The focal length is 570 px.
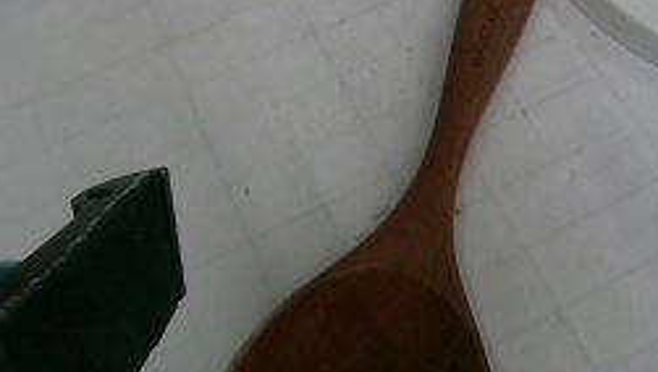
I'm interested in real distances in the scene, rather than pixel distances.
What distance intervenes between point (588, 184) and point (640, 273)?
30 mm

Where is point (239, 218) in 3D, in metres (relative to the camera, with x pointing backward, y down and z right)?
(-0.176, 0.010, -0.026)

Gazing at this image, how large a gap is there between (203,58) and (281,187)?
0.056 metres

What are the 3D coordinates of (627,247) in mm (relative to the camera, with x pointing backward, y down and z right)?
(-158, 18, 87)

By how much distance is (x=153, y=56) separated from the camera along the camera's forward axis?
0.658 feet

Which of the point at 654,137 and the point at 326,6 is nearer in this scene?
the point at 654,137

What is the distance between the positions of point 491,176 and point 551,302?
0.041 meters

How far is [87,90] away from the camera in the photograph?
0.199m

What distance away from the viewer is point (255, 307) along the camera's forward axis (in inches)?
6.52

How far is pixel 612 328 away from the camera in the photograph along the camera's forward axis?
15.1cm

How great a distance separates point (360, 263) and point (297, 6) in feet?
0.323

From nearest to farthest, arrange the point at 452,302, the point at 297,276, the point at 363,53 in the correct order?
the point at 452,302
the point at 297,276
the point at 363,53

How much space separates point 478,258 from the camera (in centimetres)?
16.3

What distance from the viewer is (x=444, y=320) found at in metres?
0.145

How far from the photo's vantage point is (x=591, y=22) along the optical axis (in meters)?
0.185

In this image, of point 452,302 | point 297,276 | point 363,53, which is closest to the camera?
point 452,302

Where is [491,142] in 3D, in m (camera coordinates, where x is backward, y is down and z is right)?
(-0.175, -0.014, 0.051)

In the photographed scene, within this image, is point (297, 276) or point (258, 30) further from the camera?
point (258, 30)

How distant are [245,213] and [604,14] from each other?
134 millimetres

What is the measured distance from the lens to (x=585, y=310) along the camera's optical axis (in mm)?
154

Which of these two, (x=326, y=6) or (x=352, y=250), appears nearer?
(x=352, y=250)

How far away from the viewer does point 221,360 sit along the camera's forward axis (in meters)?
0.162

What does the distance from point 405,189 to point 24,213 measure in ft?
0.385
